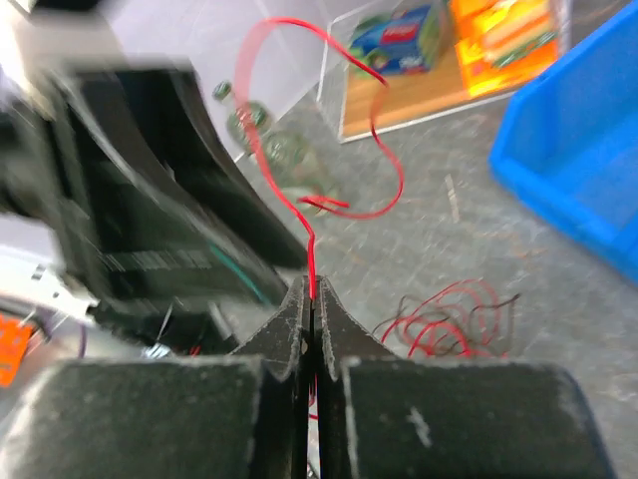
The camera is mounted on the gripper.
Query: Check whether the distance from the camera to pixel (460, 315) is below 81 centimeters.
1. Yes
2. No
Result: 1
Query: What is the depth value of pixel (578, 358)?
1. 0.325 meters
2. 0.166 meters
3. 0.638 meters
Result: 1
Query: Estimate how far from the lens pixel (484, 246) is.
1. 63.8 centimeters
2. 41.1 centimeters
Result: 2
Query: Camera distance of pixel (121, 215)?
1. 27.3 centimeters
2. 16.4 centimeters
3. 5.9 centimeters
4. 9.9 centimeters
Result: 2
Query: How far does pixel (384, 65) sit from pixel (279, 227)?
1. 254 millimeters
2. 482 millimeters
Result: 2
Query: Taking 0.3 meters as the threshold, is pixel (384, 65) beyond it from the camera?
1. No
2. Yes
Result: 2
